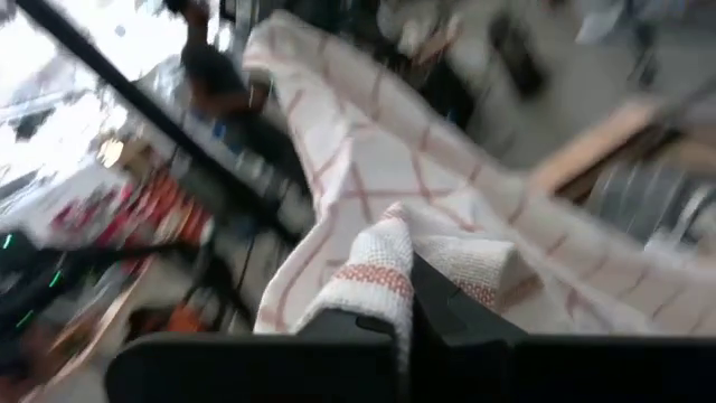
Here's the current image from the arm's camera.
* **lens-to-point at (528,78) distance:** 2.62m
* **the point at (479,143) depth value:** 2.66m
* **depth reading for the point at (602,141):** 0.84m
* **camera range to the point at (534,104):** 2.55m
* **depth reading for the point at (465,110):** 2.81m
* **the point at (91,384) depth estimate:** 2.69m
